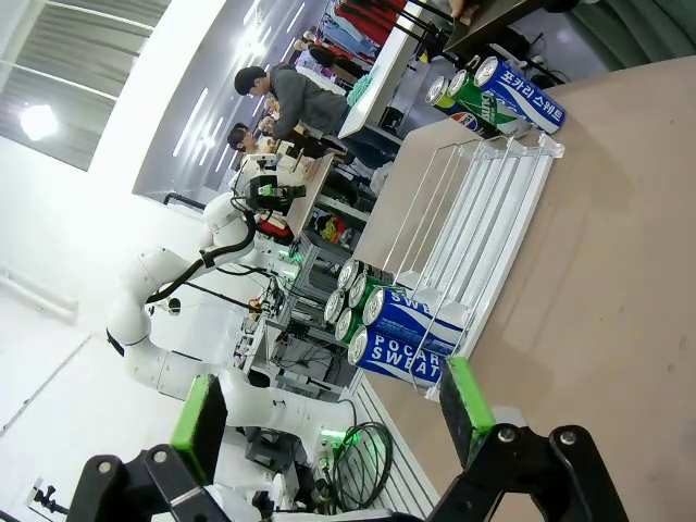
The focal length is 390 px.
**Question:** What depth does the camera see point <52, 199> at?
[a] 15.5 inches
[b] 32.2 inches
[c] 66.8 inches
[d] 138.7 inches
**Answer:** [d] 138.7 inches

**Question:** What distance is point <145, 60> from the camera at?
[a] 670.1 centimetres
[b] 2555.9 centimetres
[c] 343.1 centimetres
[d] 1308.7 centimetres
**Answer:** [c] 343.1 centimetres

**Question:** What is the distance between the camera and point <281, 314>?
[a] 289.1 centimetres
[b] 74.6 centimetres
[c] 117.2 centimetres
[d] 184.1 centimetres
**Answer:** [a] 289.1 centimetres

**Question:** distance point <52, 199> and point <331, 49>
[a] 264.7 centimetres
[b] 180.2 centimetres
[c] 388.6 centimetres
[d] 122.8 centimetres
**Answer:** [c] 388.6 centimetres

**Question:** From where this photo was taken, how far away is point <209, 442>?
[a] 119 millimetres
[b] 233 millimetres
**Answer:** [a] 119 millimetres

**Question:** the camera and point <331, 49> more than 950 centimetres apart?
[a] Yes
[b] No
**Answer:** [b] No

